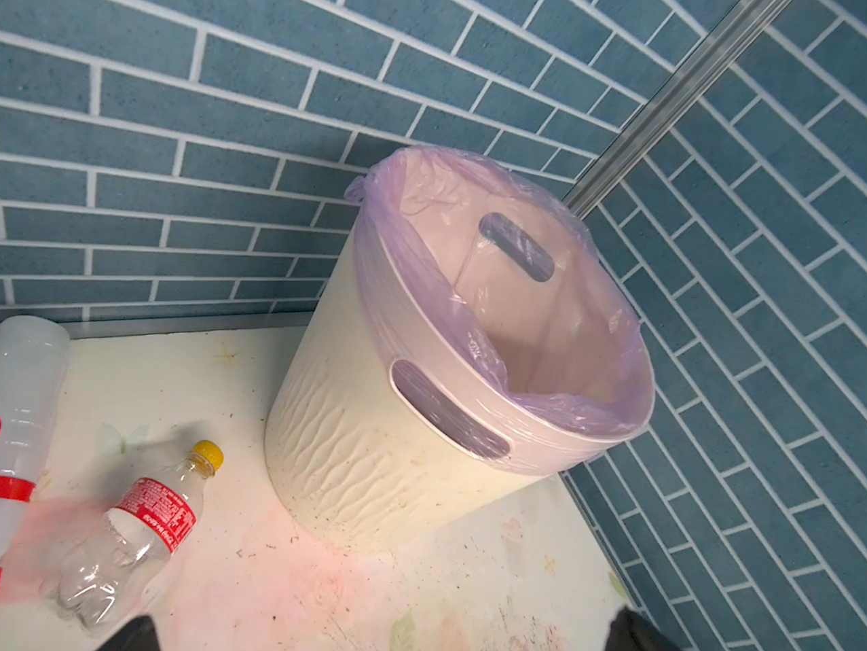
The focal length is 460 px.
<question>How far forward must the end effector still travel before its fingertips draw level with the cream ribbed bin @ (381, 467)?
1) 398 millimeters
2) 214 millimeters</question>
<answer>2) 214 millimeters</answer>
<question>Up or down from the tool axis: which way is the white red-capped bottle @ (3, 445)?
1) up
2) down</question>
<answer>2) down</answer>
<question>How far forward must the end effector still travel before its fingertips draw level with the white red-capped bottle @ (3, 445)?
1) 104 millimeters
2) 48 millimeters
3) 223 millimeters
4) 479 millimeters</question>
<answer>3) 223 millimeters</answer>
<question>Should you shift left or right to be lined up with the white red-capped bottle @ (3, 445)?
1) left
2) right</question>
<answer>1) left</answer>
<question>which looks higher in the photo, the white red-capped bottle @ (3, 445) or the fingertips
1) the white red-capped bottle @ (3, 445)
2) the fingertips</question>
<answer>1) the white red-capped bottle @ (3, 445)</answer>
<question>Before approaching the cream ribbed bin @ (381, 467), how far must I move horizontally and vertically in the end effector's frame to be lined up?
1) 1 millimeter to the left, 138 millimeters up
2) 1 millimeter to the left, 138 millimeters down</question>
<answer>2) 1 millimeter to the left, 138 millimeters down</answer>
